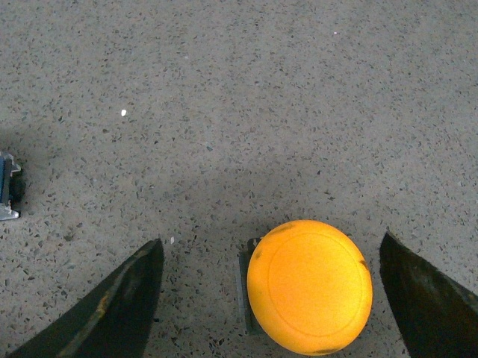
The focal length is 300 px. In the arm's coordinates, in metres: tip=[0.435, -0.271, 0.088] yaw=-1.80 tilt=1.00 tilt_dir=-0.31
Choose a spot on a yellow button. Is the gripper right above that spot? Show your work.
Yellow button: pixel (309, 281)
Going straight down, the gripper lands at: (264, 246)
Offset right in the picture: about 0.011 m
Offset up in the picture: about -0.013 m
Picture right, in the arm's axes = (cos(yaw), sin(yaw)) = (cos(-1.80), sin(-1.80)) = (-0.227, -0.974)
Picture up, in the arm's axes = (-sin(yaw), cos(yaw)) = (0.974, -0.227)
Move = offset right * picture right + offset up * picture up = 0.011 * (-0.227, -0.974) + (-0.013) * (0.974, -0.227) = (-0.015, -0.008) m
Target = tip + move = (0.435, -0.271) + (-0.015, -0.008) = (0.420, -0.279) m
Length of the move = sqrt((-0.015)^2 + (-0.008)^2) = 0.017 m
Lined up (within 0.02 m)? 0.017 < 0.02, so yes
